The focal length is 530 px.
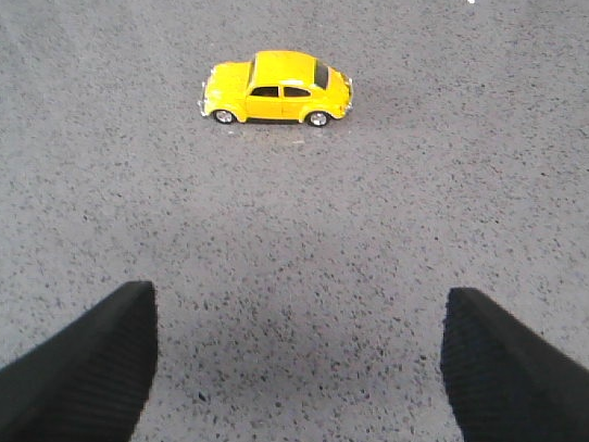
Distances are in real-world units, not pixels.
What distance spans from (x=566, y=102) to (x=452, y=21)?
0.118m

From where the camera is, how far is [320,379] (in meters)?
0.287

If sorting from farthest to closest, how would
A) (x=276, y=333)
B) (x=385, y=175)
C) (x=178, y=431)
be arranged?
(x=385, y=175) > (x=276, y=333) > (x=178, y=431)

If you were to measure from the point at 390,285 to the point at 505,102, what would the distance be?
0.573ft

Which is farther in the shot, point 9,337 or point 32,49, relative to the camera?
point 32,49

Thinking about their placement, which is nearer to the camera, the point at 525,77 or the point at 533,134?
the point at 533,134

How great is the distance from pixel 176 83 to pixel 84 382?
364 millimetres

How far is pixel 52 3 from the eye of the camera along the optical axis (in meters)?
0.474

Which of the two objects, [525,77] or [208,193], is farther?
[525,77]

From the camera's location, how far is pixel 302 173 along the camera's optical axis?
0.362 meters

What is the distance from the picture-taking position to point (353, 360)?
11.49 inches

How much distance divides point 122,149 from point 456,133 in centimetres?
23.7

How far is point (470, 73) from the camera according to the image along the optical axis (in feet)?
1.331

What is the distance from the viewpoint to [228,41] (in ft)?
1.446

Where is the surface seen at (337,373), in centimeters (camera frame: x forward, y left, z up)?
(28.9, -2.3, -8.0)

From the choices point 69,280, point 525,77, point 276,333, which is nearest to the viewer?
point 276,333

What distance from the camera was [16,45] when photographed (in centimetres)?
44.6

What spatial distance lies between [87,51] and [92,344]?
1.350ft

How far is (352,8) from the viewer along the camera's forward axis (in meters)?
0.456

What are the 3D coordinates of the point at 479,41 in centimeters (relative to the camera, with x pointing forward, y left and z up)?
(42.4, -14.9, 14.4)

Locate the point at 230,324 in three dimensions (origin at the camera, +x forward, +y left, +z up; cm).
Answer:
(30.7, 3.6, -5.8)

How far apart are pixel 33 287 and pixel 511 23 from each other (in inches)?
15.97

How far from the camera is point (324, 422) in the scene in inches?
10.85
